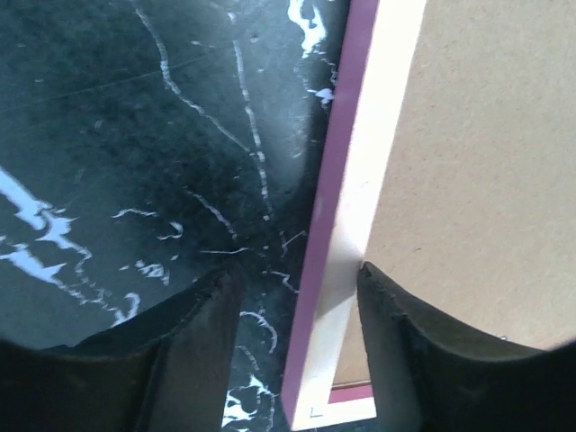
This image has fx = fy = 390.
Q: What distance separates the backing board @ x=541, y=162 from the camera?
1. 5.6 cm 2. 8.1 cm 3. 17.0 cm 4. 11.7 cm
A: 3
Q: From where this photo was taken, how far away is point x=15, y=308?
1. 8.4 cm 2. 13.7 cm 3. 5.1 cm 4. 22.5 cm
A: 2
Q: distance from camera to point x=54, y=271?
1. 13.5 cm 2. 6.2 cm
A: 1
